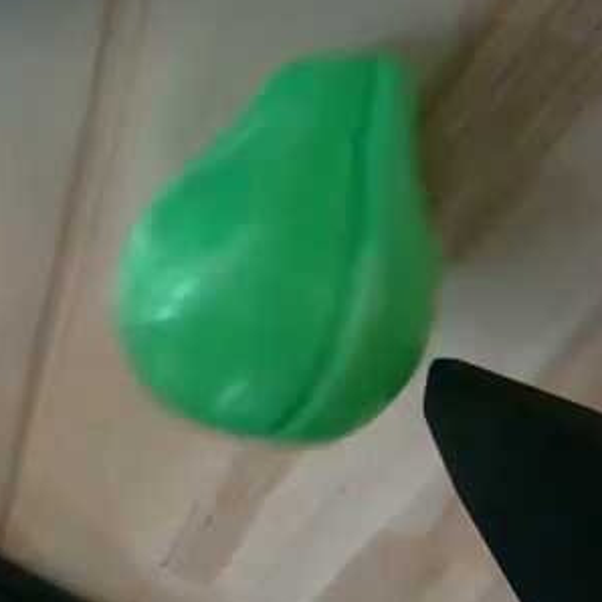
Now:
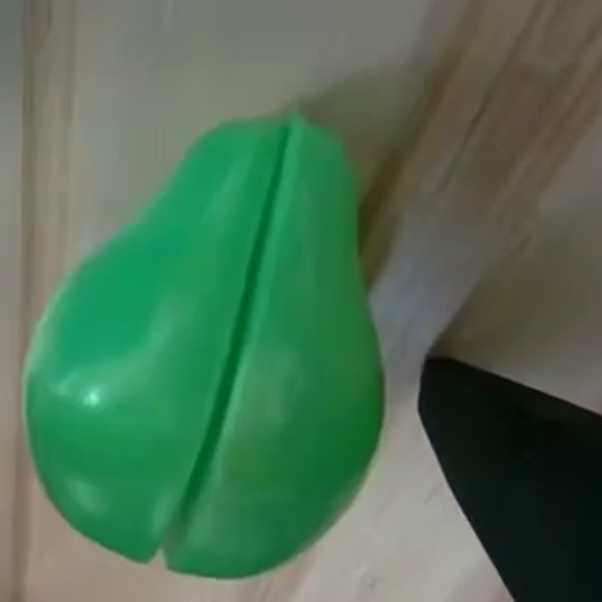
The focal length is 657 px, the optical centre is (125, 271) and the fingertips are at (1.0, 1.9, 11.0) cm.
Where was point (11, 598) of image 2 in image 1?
[6, 487]
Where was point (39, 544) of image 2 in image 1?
[42, 429]
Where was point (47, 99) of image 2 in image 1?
[123, 21]
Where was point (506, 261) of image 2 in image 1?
[515, 196]
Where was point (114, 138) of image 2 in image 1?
[180, 62]
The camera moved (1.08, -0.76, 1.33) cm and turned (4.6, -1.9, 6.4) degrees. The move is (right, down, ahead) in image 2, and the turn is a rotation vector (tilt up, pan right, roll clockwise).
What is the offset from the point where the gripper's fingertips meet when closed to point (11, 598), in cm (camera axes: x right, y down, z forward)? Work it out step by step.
In image 1: (6, 487)
Lens distortion: small
Corrected for the turn = (6, 487) rotated by (-4.6, 1.9, -6.4) degrees = (53, 557)
Parallax in x = 53 - 11 = 42 px
Pixels from centre = 53 - 125 = -72 px
Depth = (focal length * move right - pixels from centre * move ahead) / parallax = (657 * 1.08 - (-72) * 1.33) / 42 = (709.56 - (-95.76)) / 42 = 805.32 / 42 = 19.2 cm
Right of the camera ≈ -3.4 cm
Down from the camera ≈ 9.7 cm
Offset = (right, down, depth) - fingertips = (-3.4, 9.7, 19.2) - (1.0, 1.9, 11.0) = (-4.4, 7.8, 8.2) cm
Would the fingertips close on that exact spot? no
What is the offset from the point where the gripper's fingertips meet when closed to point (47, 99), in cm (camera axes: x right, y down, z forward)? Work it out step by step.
In image 1: (123, 21)
Lens distortion: small
Corrected for the turn = (123, 21) rotated by (-4.6, 1.9, -6.4) degrees = (120, 80)
Parallax in x = 120 - 47 = 73 px
Pixels from centre = 120 - 125 = -5 px
Depth = (focal length * move right - pixels from centre * move ahead) / parallax = (657 * 1.08 - (-5) * 1.33) / 73 = (709.56 - (-6.65)) / 73 = 716.21 / 73 = 9.8 cm
Right of the camera = (x - centre x) * depth / focal length = (47 - 125) * 9.8 / 657 = -1.2 cm
Down from the camera = (y - centre y) * depth / focal length = (99 - 271) * 9.8 / 657 = -2.6 cm
Offset = (right, down, depth) - fingertips = (-1.2, -2.6, 9.8) - (1.0, 1.9, 11.0) = (-2.2, -4.5, -1.2) cm
Would the fingertips close on that exact spot? no
